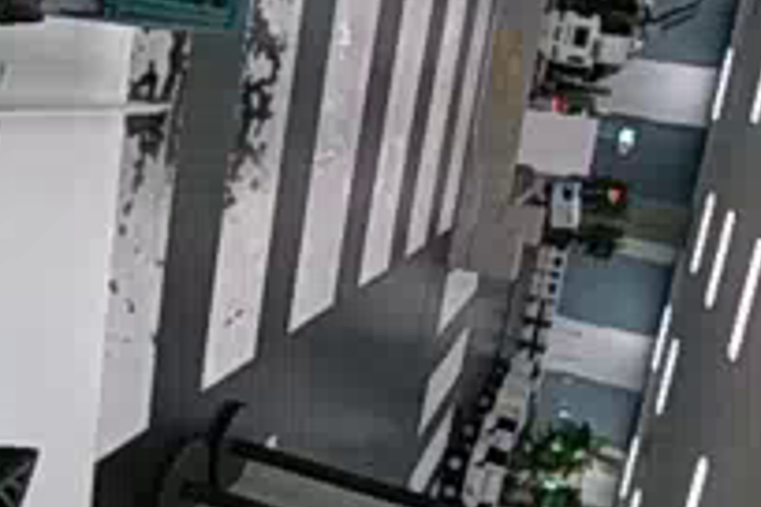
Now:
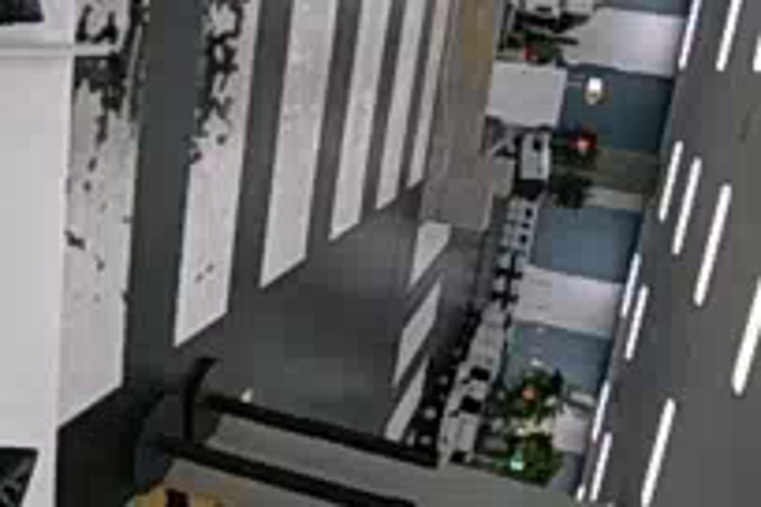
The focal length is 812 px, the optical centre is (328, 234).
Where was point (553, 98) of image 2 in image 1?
[585, 148]
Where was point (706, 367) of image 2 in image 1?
[740, 425]
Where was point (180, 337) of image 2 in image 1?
[207, 381]
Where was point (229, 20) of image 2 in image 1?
[265, 67]
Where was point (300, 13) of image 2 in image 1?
[335, 61]
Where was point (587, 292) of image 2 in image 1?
[617, 344]
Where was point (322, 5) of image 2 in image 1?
[357, 54]
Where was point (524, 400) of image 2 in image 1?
[551, 453]
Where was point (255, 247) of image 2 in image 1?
[285, 292]
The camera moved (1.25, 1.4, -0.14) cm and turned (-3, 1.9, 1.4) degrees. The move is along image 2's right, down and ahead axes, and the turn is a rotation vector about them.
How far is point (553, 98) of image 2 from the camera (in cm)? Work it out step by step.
Same point in image 1: (585, 148)
Lens distortion: small
With the camera's turn undone = (585, 148) rotated by (3, -1.9, -1.4) degrees = (555, 100)
Shift in x = 555 − 553 = 2 px, too small to triangulate
Estimated depth ≈ 864.7 cm
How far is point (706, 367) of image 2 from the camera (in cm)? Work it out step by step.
Same point in image 1: (740, 425)
Lens distortion: small
With the camera's turn undone = (740, 425) rotated by (3, -1.9, -1.4) degrees = (707, 368)
Shift in x = 707 − 706 = 1 px, too small to triangulate
Estimated depth ≈ 731.0 cm
